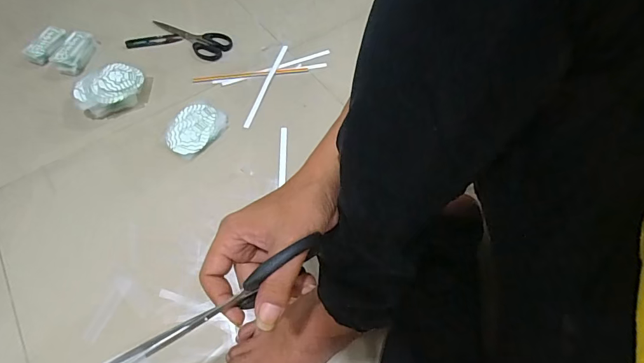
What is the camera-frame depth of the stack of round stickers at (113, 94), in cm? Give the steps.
Edges: (75, 102), (146, 77)
True size across the line of sight ≈ 13.7 cm
Apparent size = sqrt((146 - 75)^2 + (102 - 77)^2) = 75 px
Focal length ≈ 400 px
Depth = focal length * true size / apparent size = 400 * 13.7 / 75 = 73.1 cm
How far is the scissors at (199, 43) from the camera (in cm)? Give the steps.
Edges: (154, 24), (231, 39)
True size across the line of sight ≈ 16.5 cm
Apparent size = sqrt((231 - 154)^2 + (39 - 24)^2) = 78 px
Depth = focal length * true size / apparent size = 400 * 16.5 / 78 = 84.6 cm
